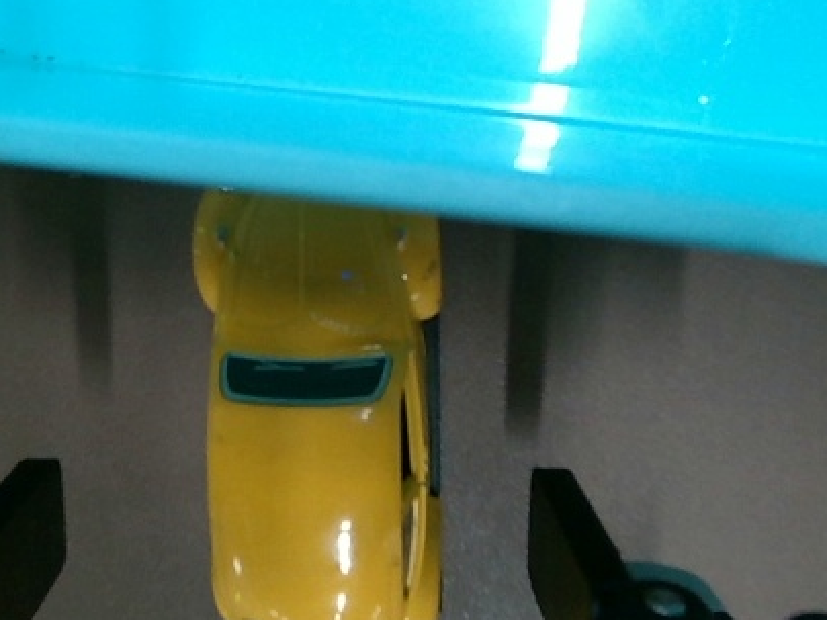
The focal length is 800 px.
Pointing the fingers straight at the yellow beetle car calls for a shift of one centimetre right and five centimetres up.
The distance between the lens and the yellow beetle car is fourteen centimetres.
